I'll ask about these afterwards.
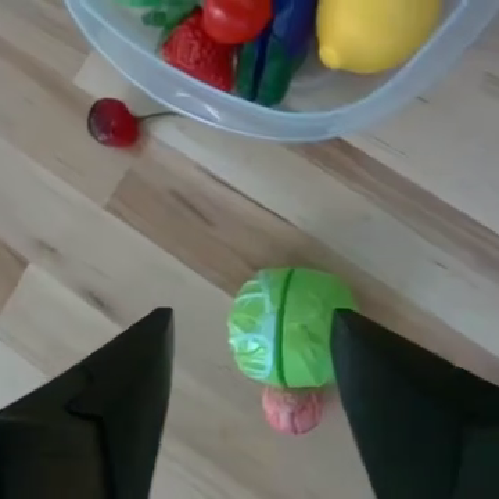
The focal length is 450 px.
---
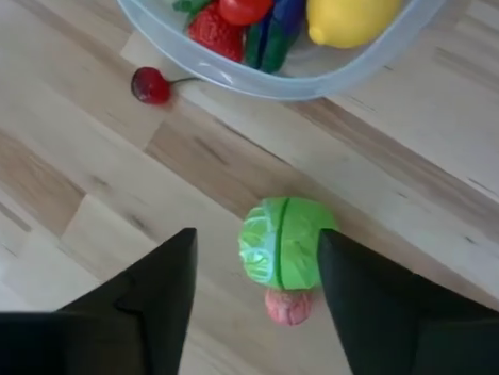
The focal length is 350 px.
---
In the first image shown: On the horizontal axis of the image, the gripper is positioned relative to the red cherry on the right.
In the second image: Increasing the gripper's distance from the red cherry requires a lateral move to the right.
